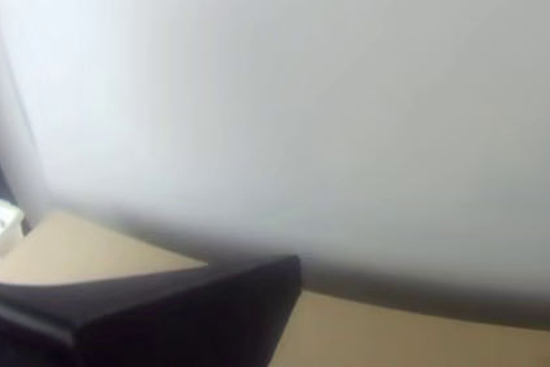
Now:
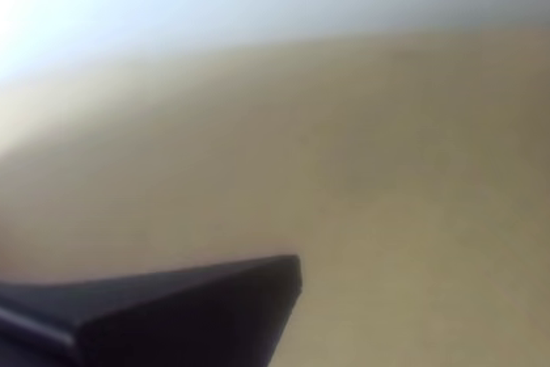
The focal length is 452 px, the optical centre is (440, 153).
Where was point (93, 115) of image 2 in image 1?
hidden
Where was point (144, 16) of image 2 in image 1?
[302, 219]
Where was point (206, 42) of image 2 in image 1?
[362, 259]
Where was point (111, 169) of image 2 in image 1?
out of view
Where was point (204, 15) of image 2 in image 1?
[365, 238]
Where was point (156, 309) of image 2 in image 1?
on the gripper
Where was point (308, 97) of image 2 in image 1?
out of view
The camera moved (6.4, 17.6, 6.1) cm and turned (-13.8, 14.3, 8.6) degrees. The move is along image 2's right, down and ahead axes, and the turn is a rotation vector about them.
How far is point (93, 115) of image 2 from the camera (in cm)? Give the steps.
Same point in image 1: hidden, so can't triangulate
Estimated depth ≈ 34.7 cm
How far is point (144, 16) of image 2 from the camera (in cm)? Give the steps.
Same point in image 1: (302, 219)
Lens distortion: too large to triangulate
Estimated depth ≈ 49.2 cm
